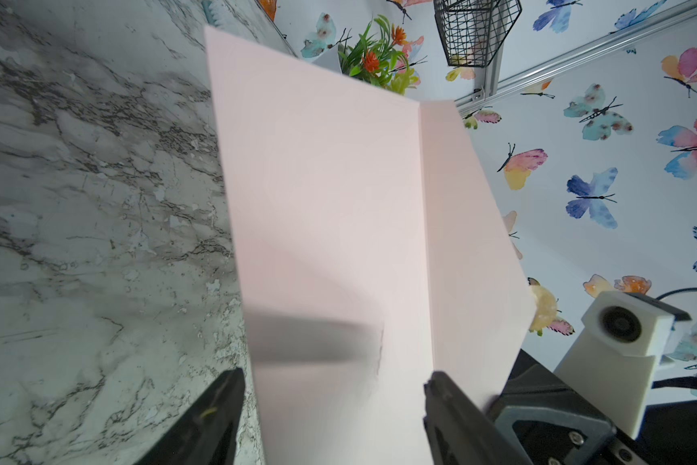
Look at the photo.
What's the horizontal offset of the pink envelope from the tool tip in this view (millimetres)? Return JSON. Positive means right. Answer: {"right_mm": 23}
Camera distance of the pink envelope (millimetres)? Return JSON. Answer: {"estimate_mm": 114}
To point my fingers straight at the pink envelope, up or down in my image? Return JSON. Answer: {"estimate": "up"}
